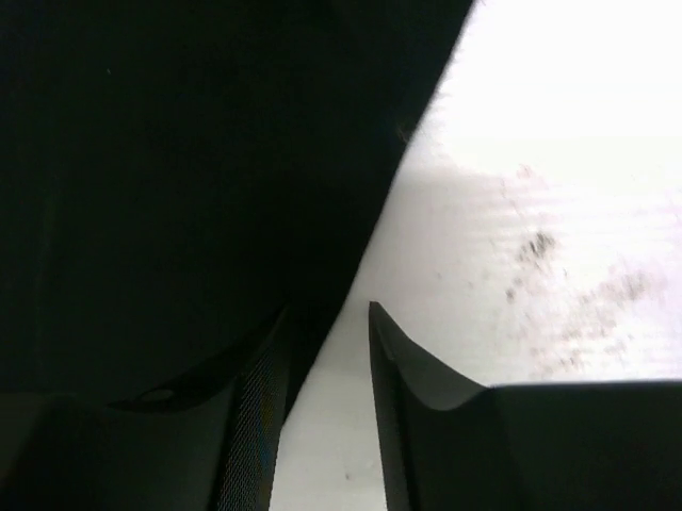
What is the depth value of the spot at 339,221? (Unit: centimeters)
14.7 centimeters
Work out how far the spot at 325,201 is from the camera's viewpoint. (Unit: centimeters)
14.6 centimeters
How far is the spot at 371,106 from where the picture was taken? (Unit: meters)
0.136 meters
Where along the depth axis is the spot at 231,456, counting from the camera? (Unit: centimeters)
7.1 centimeters
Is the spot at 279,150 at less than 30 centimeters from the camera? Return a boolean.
true
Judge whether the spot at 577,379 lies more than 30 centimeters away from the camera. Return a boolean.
false
